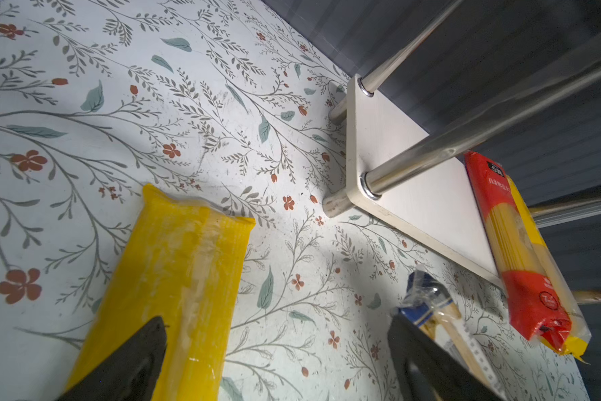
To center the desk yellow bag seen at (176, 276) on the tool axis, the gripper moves 6.4 centimeters to the left and 2.1 centimeters down.
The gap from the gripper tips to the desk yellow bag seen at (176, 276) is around 8.4 centimeters.
